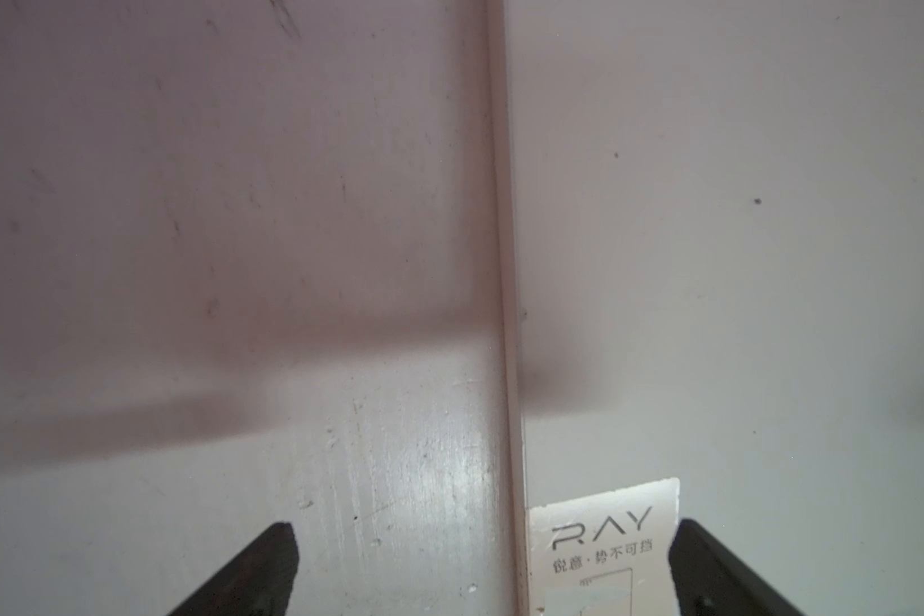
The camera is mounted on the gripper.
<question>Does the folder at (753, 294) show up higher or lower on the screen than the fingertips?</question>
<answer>Higher</answer>
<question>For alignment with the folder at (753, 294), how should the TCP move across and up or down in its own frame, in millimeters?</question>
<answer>103 to the right, 37 up</answer>
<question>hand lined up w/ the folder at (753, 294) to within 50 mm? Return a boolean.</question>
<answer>False</answer>
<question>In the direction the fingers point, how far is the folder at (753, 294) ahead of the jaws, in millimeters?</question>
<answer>68</answer>
